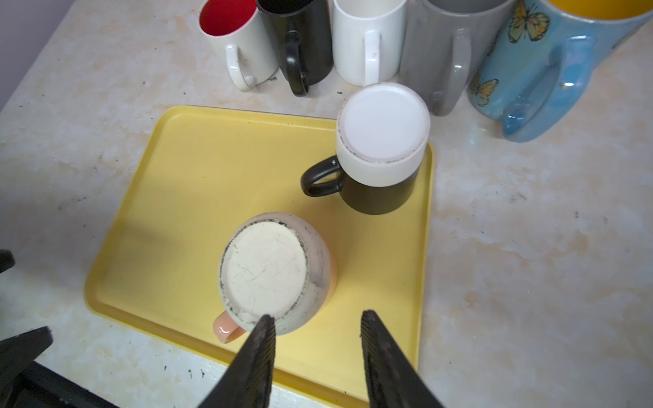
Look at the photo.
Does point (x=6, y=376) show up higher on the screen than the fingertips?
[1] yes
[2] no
2

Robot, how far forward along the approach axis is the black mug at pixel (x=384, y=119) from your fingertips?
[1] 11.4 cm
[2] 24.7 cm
1

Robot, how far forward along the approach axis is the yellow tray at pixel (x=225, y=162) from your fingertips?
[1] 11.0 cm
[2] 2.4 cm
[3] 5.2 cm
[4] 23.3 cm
4

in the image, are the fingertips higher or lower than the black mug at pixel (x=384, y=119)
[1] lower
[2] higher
1

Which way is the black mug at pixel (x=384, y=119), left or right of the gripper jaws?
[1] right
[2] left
1

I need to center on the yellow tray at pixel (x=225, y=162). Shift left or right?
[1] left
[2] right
1

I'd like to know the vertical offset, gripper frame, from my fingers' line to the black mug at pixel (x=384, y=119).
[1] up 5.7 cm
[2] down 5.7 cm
1

